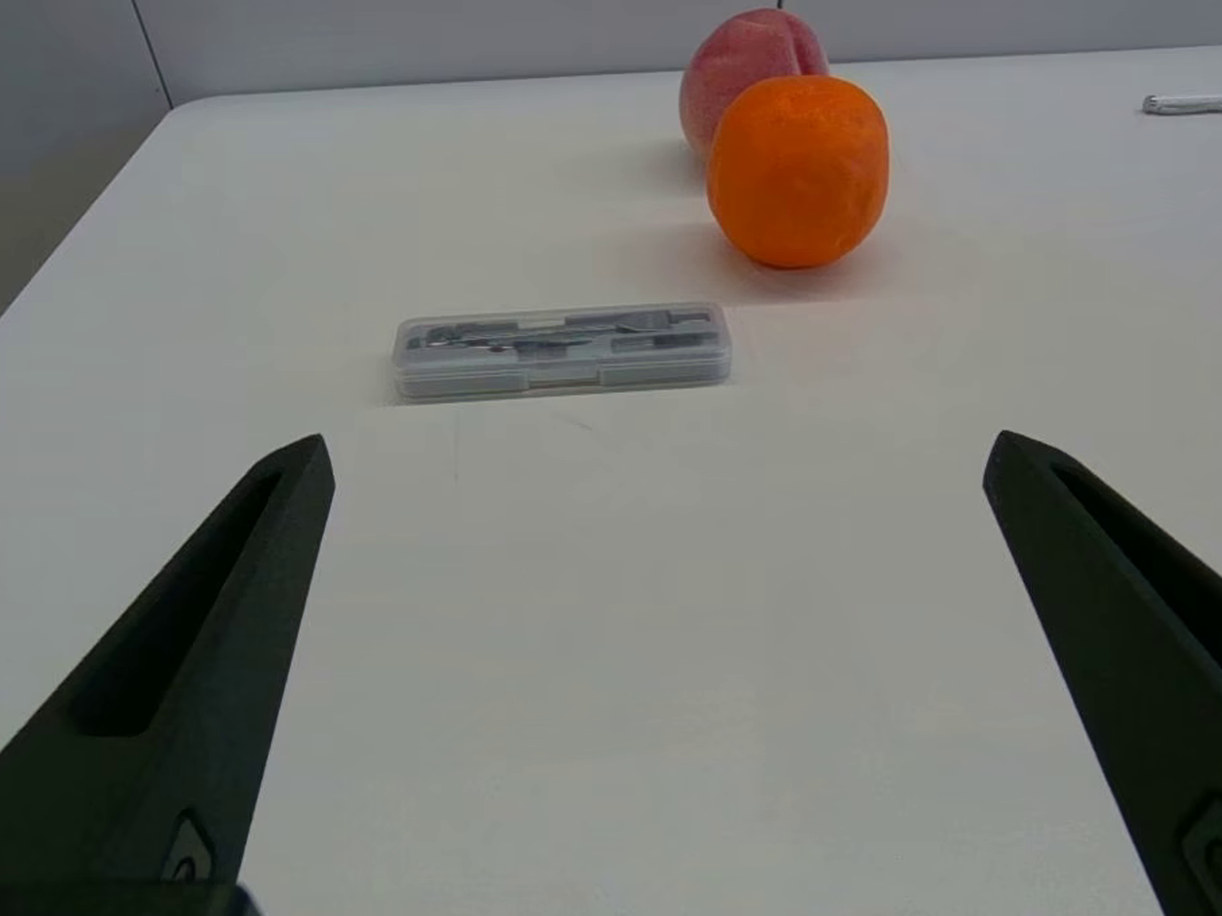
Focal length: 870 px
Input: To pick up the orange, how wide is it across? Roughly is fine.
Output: Approx. 0.07m.
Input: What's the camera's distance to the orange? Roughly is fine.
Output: Approx. 0.34m.
